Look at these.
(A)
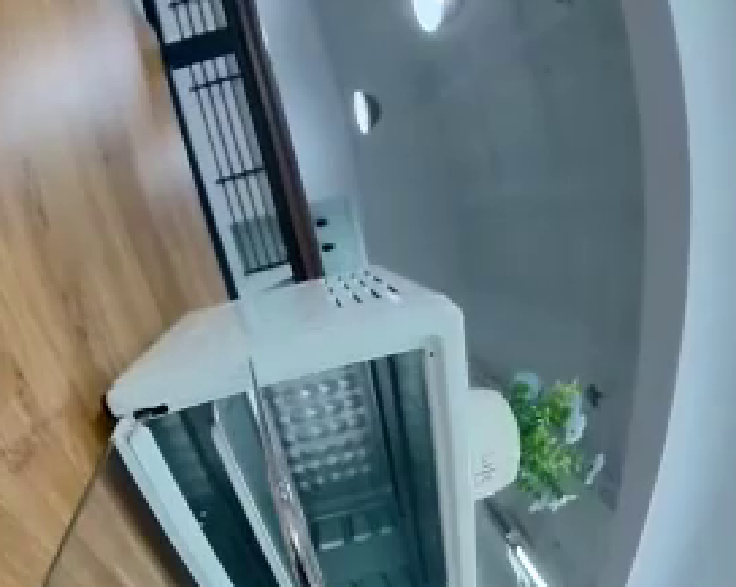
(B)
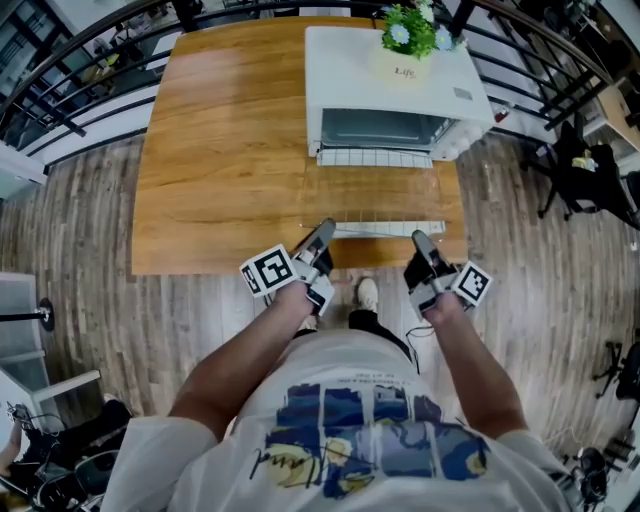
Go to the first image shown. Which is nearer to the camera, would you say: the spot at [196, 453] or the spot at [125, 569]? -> The spot at [125, 569].
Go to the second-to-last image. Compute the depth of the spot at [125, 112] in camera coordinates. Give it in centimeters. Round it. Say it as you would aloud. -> Forty-five centimetres.
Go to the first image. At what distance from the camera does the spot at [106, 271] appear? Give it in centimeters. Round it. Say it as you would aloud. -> Thirty-three centimetres.
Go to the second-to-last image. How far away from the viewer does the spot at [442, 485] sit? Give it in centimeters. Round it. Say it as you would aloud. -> Thirty-one centimetres.
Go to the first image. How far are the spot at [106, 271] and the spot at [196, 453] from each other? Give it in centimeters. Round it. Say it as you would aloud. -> Eighteen centimetres.
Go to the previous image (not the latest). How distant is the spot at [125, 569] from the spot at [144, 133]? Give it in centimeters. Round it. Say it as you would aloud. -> Fifty centimetres.
